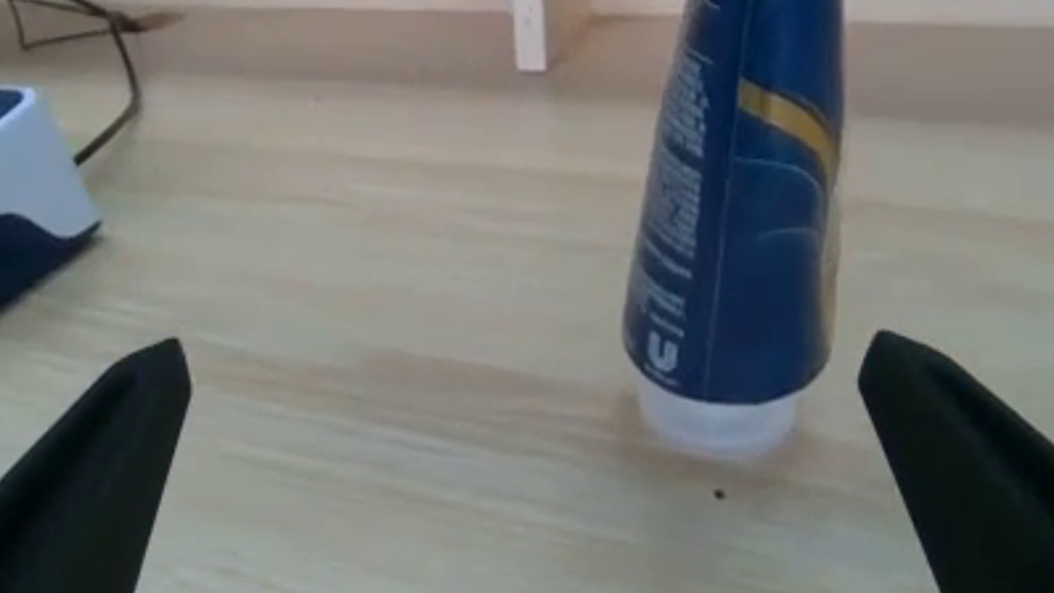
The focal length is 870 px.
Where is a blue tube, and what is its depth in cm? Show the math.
Position in the image: (732, 266)
Opposite edges: (651, 181), (833, 190)
Apparent size = sqrt((833 - 651)^2 + (190 - 181)^2) = 182 px
Actual size: about 4.2 cm
Depth = focal length * actual size / apparent size = 870 * 4.2 / 182 = 20.1 cm
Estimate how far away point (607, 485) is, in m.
0.261
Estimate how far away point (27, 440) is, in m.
0.306
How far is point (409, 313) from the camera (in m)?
0.335
